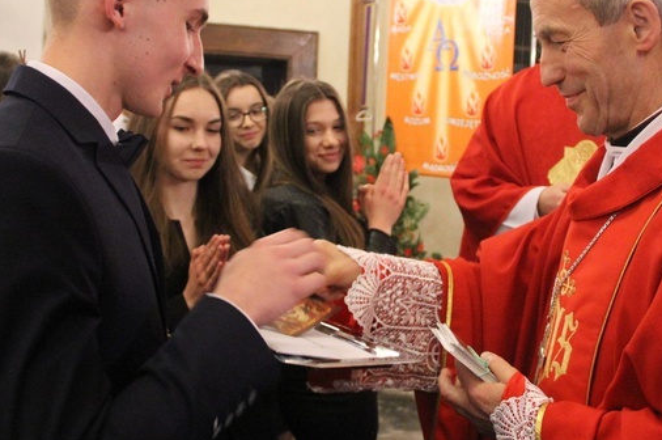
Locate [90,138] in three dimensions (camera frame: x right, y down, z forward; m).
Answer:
(-0.37, -0.13, 1.35)

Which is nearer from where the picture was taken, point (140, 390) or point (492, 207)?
point (140, 390)

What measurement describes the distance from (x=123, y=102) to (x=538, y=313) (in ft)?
3.67

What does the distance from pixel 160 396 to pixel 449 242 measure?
6.27 meters

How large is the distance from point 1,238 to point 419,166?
522cm

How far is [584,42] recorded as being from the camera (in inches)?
70.3

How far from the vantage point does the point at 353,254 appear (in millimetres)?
2155

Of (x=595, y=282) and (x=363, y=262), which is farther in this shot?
(x=363, y=262)

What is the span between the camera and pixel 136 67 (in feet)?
4.70

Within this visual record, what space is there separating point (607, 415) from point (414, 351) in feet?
2.12

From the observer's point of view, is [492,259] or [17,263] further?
[492,259]

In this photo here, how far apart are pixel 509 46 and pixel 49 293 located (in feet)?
15.8

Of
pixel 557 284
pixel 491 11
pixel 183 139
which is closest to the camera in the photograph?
pixel 557 284

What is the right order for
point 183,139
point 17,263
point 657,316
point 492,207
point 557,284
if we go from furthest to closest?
point 492,207, point 183,139, point 557,284, point 657,316, point 17,263

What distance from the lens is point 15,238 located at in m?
1.12

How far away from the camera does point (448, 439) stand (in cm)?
212

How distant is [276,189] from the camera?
3.35m

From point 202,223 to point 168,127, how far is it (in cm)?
35

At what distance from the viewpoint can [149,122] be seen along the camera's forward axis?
2970 millimetres

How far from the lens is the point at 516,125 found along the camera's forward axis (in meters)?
3.68

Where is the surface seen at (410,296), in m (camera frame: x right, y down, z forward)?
(0.20, 0.19, 2.12)

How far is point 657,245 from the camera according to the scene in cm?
160

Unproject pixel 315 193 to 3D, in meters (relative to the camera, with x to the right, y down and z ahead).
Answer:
(-0.06, -0.11, 3.42)
